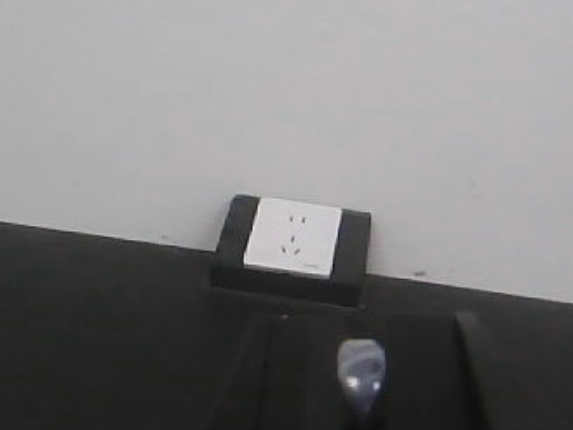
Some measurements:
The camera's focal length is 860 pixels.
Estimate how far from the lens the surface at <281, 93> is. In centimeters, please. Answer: Measured from the camera, the surface at <281, 93> is 86.4 centimeters away.
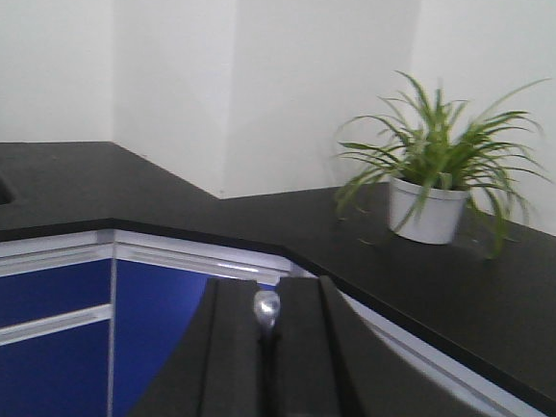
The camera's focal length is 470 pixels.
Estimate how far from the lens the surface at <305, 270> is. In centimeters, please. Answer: Measured from the camera, the surface at <305, 270> is 92.0 centimeters away.
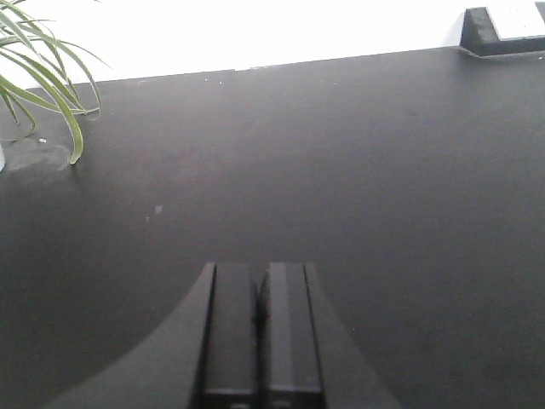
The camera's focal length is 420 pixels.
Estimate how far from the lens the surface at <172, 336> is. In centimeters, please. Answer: Measured from the camera, the surface at <172, 336> is 8.3 centimeters away.
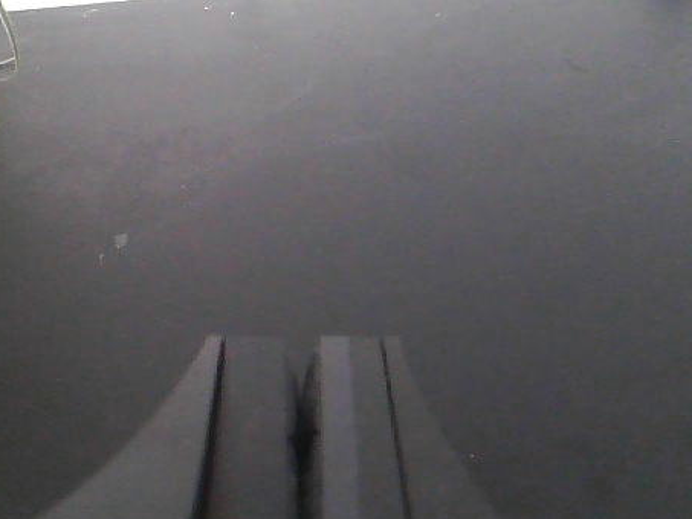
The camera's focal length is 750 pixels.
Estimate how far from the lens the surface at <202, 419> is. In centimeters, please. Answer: Measured from the camera, the surface at <202, 419> is 9.6 centimeters away.
